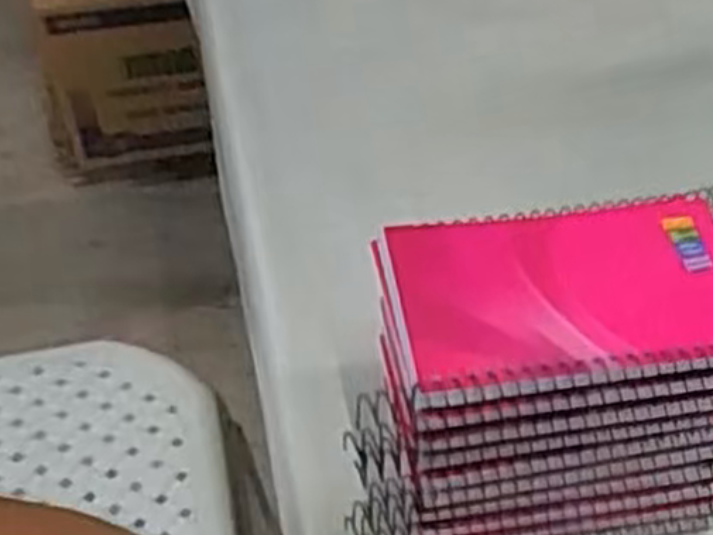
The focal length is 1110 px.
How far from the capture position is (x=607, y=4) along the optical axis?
776 mm

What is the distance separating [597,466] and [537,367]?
0.066 m

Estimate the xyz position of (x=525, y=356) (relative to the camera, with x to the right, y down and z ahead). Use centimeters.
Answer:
(5.8, 3.1, 37.9)

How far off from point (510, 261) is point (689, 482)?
122 millimetres

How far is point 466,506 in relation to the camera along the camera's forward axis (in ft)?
1.375

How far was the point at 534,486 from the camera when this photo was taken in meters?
0.417

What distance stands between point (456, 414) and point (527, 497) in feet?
0.226

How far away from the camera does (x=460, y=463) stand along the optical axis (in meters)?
0.398

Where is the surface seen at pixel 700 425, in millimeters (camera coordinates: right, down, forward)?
(130, 60, 406)

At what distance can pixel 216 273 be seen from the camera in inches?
67.40

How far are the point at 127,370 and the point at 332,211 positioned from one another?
9.09 inches

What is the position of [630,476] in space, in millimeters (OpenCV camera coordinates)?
(107, 82, 425)

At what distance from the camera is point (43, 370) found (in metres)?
0.875

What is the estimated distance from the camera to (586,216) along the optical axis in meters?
0.432

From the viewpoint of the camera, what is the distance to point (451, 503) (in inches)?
16.36

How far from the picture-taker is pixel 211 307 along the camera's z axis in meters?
1.677
